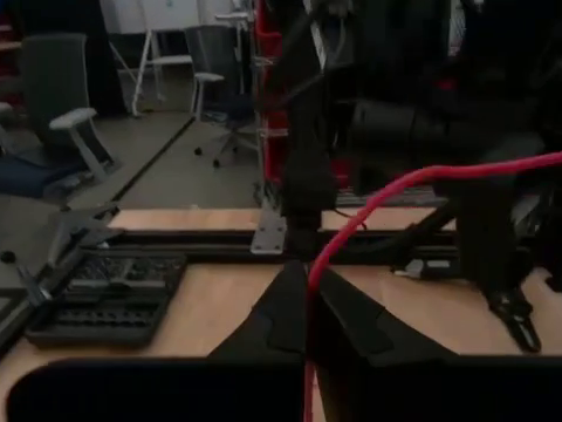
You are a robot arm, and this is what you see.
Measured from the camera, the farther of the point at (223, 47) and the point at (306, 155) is the point at (223, 47).
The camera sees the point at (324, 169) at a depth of 1.7ft.
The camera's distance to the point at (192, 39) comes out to 9.9ft.
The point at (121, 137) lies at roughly 12.9ft from the camera.
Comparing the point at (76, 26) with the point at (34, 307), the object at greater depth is the point at (76, 26).
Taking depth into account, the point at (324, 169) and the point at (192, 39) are 9.5ft apart.
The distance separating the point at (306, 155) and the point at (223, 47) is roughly 9.4ft.
